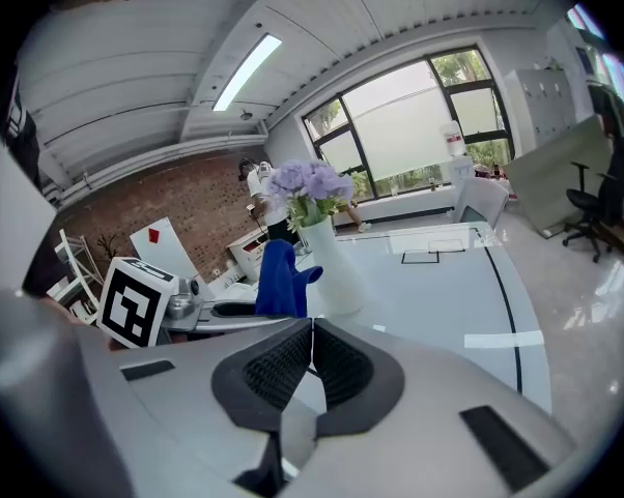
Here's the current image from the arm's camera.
Does point (x=214, y=185) appear closer to the camera than point (x=273, y=194) in this picture? -> nope
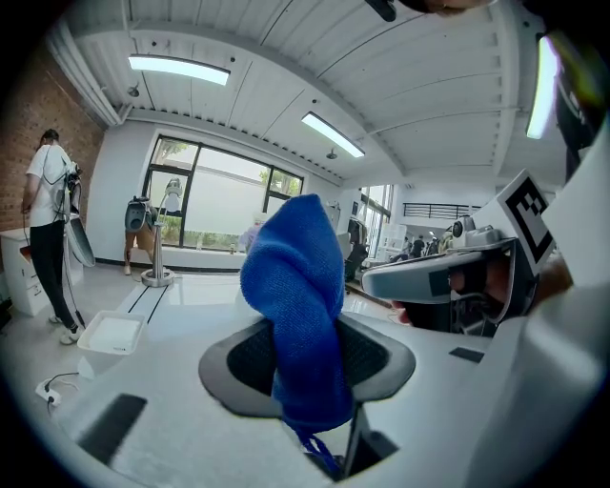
Does point (x=217, y=227) appear closer to the camera than point (x=342, y=111) in this picture? -> nope
